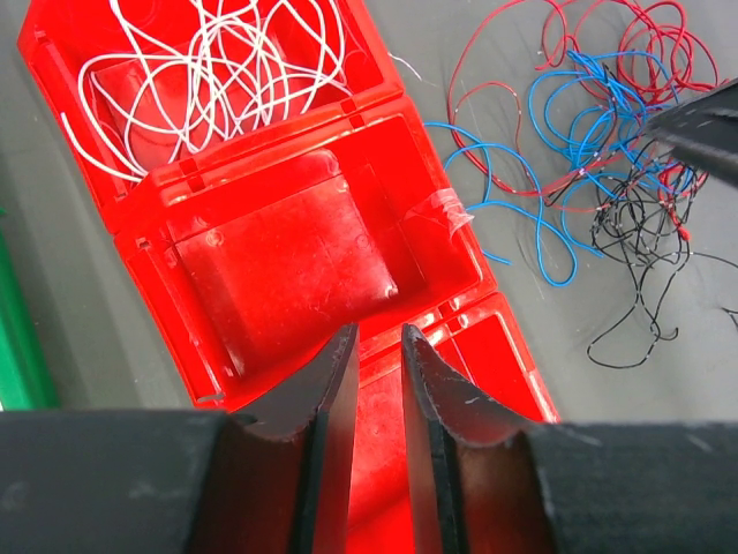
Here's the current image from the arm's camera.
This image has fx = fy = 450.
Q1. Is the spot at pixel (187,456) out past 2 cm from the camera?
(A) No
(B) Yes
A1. B

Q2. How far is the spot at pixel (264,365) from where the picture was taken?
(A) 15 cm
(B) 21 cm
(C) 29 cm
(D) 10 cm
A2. C

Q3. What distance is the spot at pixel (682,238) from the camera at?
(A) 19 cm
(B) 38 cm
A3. B

